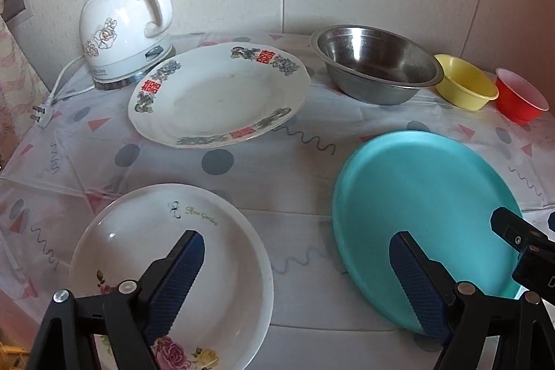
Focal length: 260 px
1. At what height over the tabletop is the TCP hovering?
6 cm
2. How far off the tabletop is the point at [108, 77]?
2 cm
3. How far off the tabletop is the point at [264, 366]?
0 cm
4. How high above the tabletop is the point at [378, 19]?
4 cm
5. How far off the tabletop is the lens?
18 cm
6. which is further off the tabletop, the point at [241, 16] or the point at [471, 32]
The point at [471, 32]
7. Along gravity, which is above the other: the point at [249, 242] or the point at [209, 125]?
The point at [249, 242]
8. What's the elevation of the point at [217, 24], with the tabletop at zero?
2 cm
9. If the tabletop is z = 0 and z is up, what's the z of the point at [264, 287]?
2 cm
